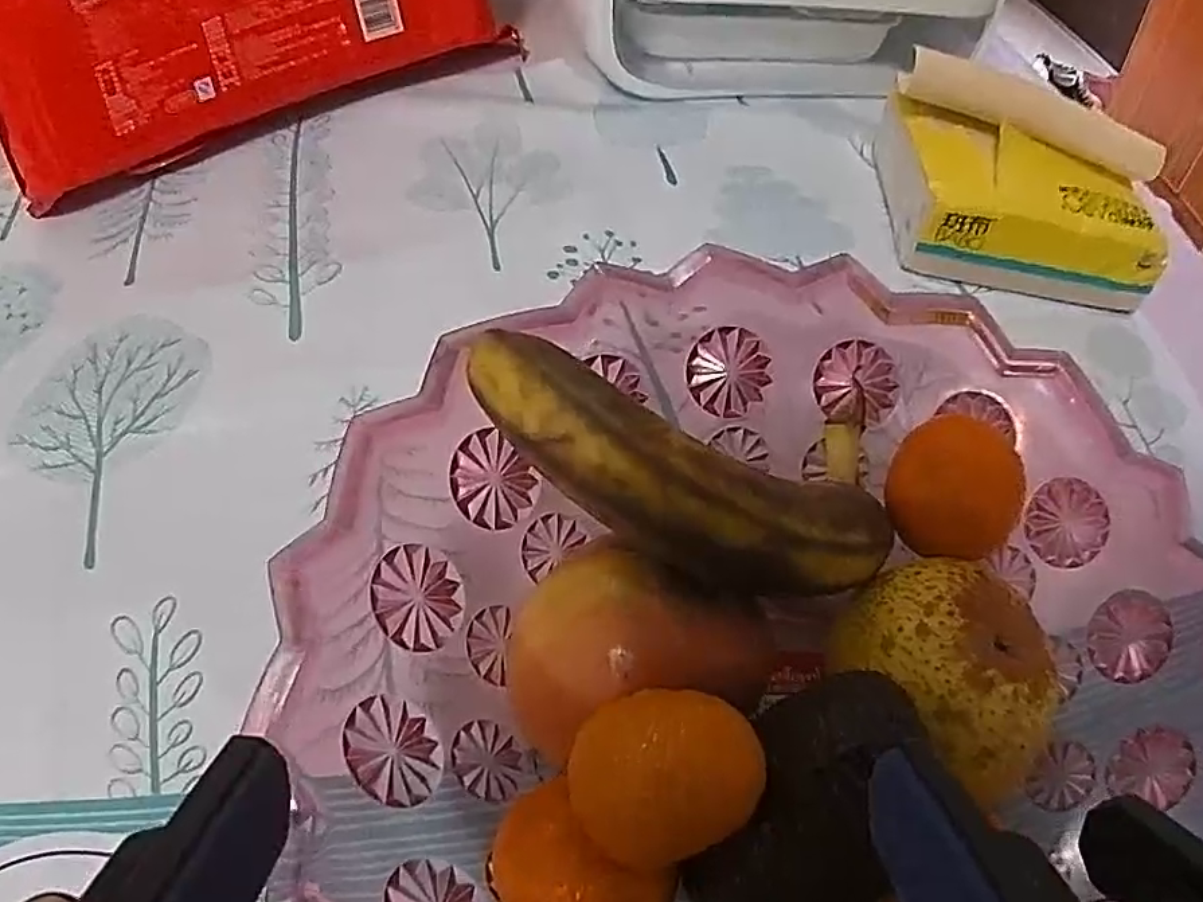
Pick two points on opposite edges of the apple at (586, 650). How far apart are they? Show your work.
Real size ≈ 5.5 cm
Edges: (505, 678), (719, 605)
Size in the image = sqrt((719 - 505)^2 + (678 - 605)^2) = 226 px
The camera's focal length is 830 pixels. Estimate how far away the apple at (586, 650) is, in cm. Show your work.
Depth = focal length * real size / size in the image = 830 * 5.5 / 226 = 20.2 cm
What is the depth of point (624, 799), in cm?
15.6
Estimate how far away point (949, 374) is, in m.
0.246
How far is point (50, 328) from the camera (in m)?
0.330
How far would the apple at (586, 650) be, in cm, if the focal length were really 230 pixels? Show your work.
Depth = focal length * real size / size in the image = 230 * 5.5 / 226 = 5.6 cm
